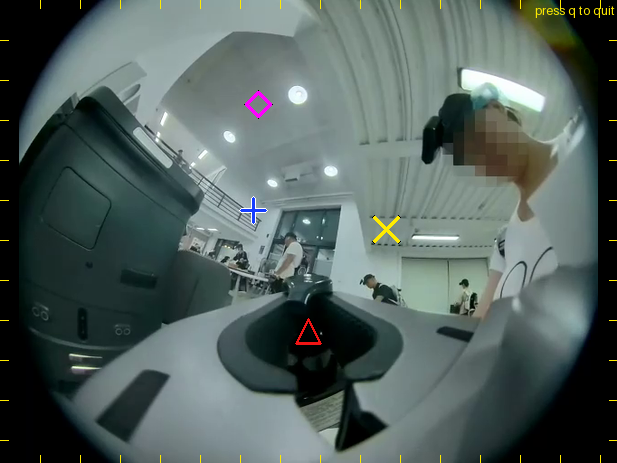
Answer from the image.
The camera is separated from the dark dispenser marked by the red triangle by 0.3 ft.
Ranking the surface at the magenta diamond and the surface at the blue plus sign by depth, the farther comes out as the surface at the blue plus sign.
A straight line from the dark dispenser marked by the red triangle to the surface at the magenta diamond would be 15.7 ft long.
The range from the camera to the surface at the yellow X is 10.7 ft.
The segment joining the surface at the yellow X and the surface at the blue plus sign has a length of 19.3 ft.
